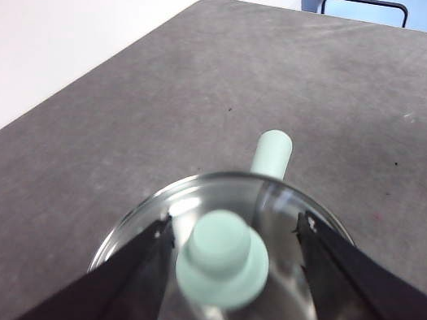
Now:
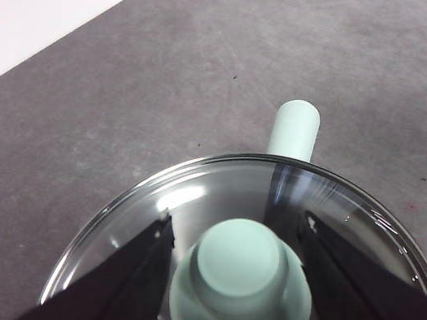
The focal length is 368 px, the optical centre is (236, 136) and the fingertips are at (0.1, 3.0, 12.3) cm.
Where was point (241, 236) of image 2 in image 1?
[222, 221]
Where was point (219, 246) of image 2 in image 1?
[207, 226]
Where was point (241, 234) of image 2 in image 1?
[222, 220]
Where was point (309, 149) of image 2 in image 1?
[283, 169]
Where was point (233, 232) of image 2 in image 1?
[216, 217]
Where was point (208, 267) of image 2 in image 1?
[201, 240]
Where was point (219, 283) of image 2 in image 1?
[208, 248]
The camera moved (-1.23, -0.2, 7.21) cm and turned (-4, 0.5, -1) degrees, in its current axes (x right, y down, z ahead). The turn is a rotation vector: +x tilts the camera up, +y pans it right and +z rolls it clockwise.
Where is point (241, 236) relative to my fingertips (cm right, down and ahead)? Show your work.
Match in image 1: (222, 221)
Lens distortion: small
Without the rotation = (222, 221) rotated by (4, -0.5, 1) degrees = (218, 194)
Shift in y = 194 - 236 = -42 px
Pixels from centre = 194 - 136 = 58 px
Depth = (focal length · move down - pixels from centre · move ahead) / shift = (368 · (-0.2) - 58 · 7.21) / (-42) = (-73.6 - 418.18) / (-42) = -491.78 / (-42) = 11.7 cm
Right of the camera = (x - centre x) · depth / focal length = (241 - 236) · 11.7 / 368 = 0.2 cm
Down from the camera = (y - centre y) · depth / focal length = (236 - 136) · 11.7 / 368 = 3.2 cm
From the fingertips = (right, down, depth) - fingertips = (0.2, 3.2, 11.7) - (0.1, 3.0, 12.3) = (0.1, 0.2, -0.6) cm
Between the fingers? yes
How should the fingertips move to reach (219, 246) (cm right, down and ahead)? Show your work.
Match in image 1: (207, 226)
Lens distortion: small
Without the rotation = (207, 226) rotated by (4, -0.5, 1) degrees = (203, 199)
Shift in y = 199 - 246 = -47 px
Pixels from centre = 199 - 136 = 63 px
Depth = (focal length · move down - pixels from centre · move ahead) / shift = (368 · (-0.2) - 63 · 7.21) / (-47) = (-73.6 - 454.23) / (-47) = -527.83 / (-47) = 11.2 cm
Right of the camera = (x - centre x) · depth / focal length = (219 - 236) · 11.2 / 368 = -0.5 cm
Down from the camera = (y - centre y) · depth / focal length = (246 - 136) · 11.2 / 368 = 3.3 cm
From the fingertips = (right, down, depth) - fingertips = (-0.5, 3.3, 11.2) - (0.1, 3.0, 12.3) = (-0.6, 0.3, -1.1) cm
Between the fingers? yes
